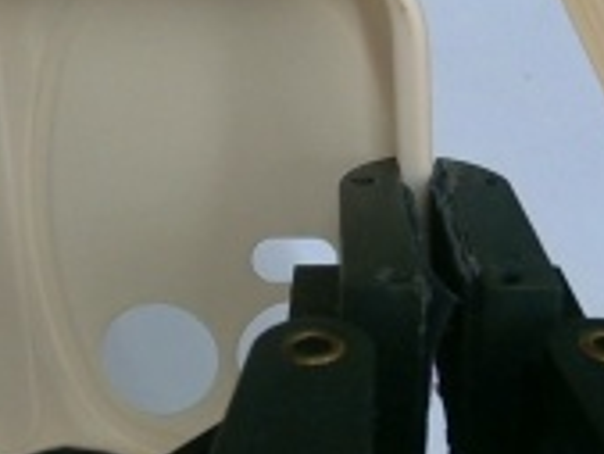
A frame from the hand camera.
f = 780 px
Input: Let me know whether the case at (134, 126) is farther from the camera than 190 millimeters. Reply YES or NO.
Output: NO
Input: Can you tell how far the point at (391, 69) is from the camera?
Output: 101 millimeters
Input: In terms of distance from the camera, by what margin does the point at (523, 169) exceed the point at (452, 227)?
Output: 256 millimeters
Input: the camera and the point at (116, 227) less than 50 millimeters apart? Reply YES or NO.
Output: NO
Input: The point at (509, 420) vs the point at (266, 80): is the first one farther from the camera? Reply YES or NO.
Output: NO
